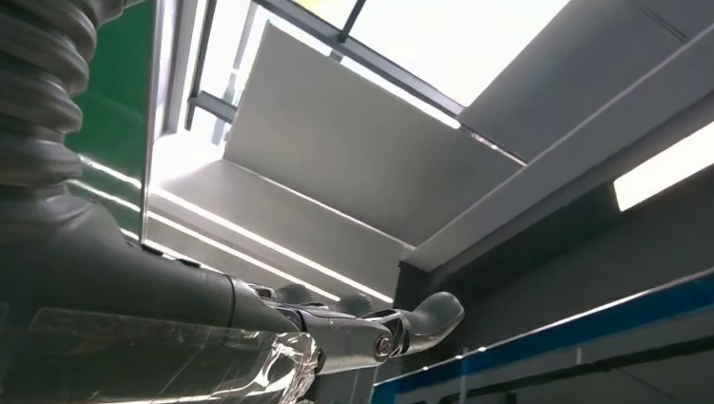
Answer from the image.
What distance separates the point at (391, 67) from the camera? I'd estimate 2.72 metres.
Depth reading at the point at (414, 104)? It's roughly 2.79 metres from the lens.
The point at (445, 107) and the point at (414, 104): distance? About 0.21 metres.
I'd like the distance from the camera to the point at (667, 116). The camera is 2.36 metres from the point at (667, 116).
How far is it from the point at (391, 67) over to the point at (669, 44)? The distance is about 1.54 metres.
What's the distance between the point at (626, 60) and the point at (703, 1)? ~0.39 metres
